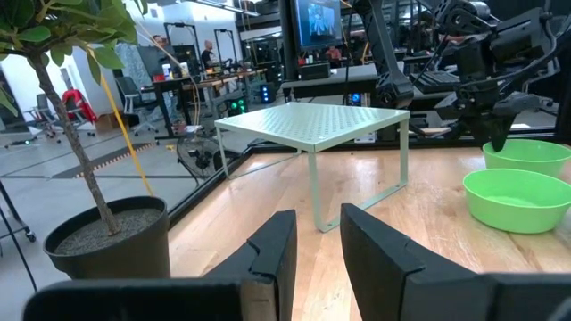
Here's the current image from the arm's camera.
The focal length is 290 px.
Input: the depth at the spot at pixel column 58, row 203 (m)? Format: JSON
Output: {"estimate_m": 2.627}
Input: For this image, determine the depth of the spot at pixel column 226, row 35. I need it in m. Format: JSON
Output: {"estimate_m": 4.392}
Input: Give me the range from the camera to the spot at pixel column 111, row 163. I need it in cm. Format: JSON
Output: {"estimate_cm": 365.1}
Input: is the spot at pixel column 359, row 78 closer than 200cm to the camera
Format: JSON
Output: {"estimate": true}
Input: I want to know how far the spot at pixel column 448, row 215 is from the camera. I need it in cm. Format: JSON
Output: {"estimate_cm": 41.7}
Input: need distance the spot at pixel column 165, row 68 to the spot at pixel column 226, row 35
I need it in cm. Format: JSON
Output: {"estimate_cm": 128.6}
